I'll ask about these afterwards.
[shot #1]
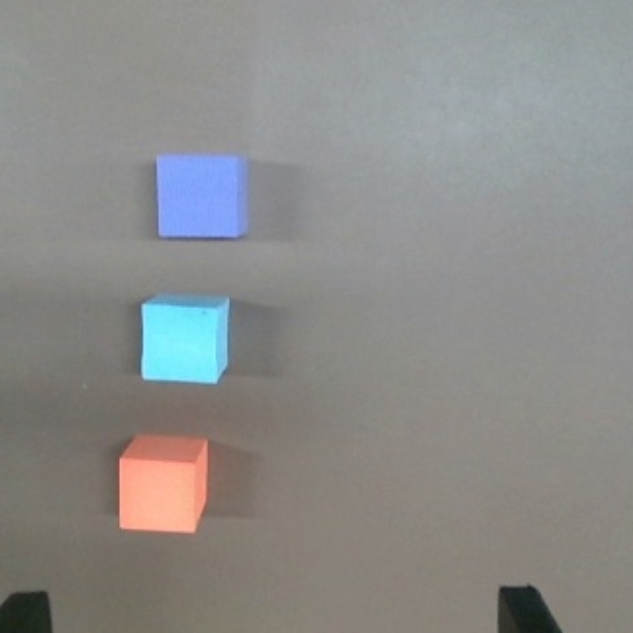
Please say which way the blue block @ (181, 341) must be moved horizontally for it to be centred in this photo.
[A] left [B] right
B
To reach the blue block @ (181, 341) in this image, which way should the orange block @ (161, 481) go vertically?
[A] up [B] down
A
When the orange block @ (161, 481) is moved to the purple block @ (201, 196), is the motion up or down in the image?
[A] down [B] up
B
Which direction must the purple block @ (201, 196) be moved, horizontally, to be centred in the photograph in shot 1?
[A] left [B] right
B
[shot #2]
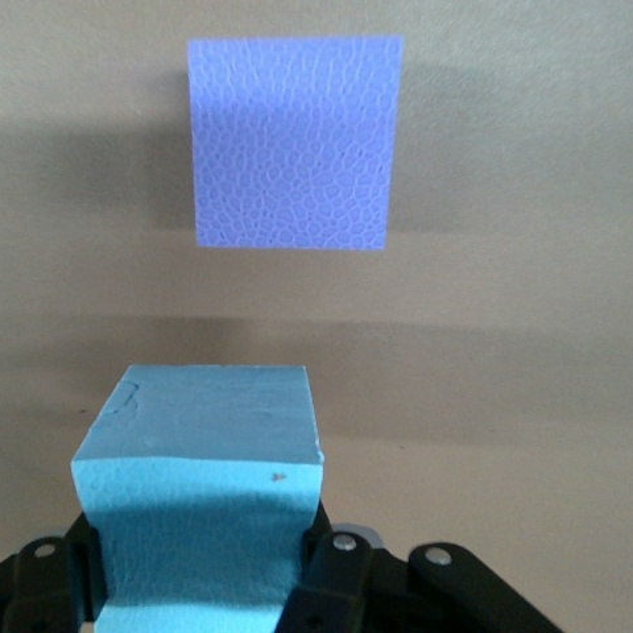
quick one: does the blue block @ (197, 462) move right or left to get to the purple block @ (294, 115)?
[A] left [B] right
B
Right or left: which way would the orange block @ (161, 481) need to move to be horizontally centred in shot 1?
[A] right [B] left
A
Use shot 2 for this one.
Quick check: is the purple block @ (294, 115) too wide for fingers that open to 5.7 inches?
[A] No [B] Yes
A
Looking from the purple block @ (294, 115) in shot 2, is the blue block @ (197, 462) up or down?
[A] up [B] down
B
